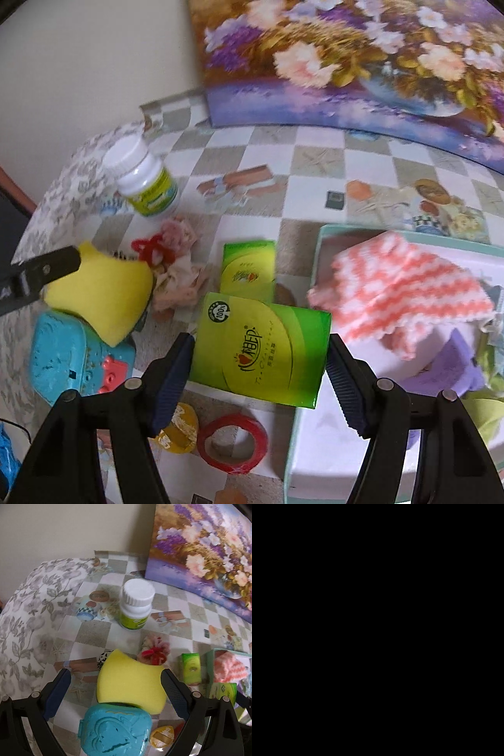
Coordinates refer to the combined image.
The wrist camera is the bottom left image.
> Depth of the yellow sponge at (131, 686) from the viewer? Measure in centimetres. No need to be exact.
About 13 cm.
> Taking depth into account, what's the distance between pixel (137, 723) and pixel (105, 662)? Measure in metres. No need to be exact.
About 0.09 m.
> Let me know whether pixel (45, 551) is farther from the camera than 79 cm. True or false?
False.
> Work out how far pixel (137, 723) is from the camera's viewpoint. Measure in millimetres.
About 103 mm.
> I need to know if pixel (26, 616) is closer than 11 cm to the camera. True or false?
False.
